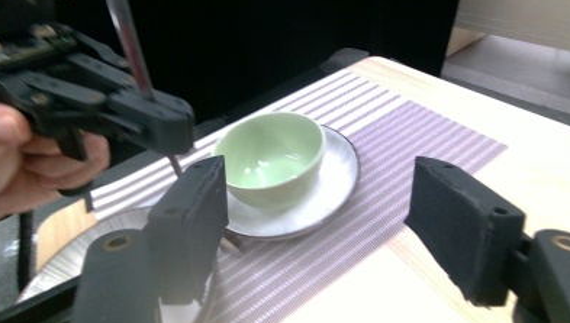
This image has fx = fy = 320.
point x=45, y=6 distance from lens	16.5 centimetres
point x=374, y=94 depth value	49.3 centimetres
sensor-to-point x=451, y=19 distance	120.6 centimetres
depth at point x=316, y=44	164.2 centimetres
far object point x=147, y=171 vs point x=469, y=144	point x=147, y=171
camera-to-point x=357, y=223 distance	32.5 centimetres
